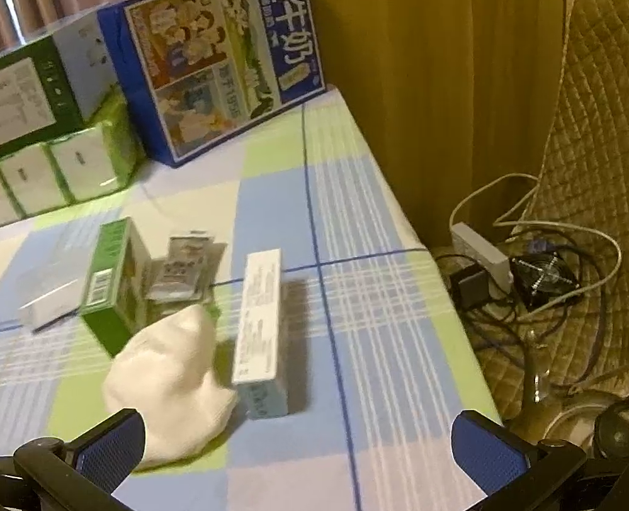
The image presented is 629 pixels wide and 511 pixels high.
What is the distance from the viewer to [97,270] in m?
0.352

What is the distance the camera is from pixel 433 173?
899mm

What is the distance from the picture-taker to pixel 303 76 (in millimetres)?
675

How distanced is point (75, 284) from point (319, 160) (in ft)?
0.992

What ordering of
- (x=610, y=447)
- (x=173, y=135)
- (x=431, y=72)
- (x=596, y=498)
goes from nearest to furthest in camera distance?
(x=596, y=498) → (x=610, y=447) → (x=173, y=135) → (x=431, y=72)

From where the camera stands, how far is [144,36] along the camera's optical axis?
488mm

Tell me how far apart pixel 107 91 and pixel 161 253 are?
31.2 cm

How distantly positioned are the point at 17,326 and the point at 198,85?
1.188 feet

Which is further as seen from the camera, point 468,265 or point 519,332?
point 468,265

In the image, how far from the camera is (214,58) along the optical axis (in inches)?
22.24

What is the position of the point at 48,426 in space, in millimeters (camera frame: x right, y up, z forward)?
(-203, -127, 302)

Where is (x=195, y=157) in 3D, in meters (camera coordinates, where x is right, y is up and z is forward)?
(-0.156, 0.132, 0.605)

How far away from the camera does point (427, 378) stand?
29.5 centimetres

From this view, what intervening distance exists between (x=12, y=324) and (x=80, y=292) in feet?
0.276

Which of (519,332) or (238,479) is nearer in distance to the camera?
(238,479)

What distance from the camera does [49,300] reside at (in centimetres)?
42.1

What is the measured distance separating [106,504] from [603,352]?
2.565ft

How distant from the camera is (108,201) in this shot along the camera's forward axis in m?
0.560

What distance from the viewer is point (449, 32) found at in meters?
0.733

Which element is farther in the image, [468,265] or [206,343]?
[468,265]

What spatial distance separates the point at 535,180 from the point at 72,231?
0.866 m

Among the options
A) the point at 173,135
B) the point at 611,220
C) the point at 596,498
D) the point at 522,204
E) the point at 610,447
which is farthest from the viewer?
the point at 522,204

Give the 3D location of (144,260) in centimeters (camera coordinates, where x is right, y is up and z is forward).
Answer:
(-15.3, -0.2, 40.9)
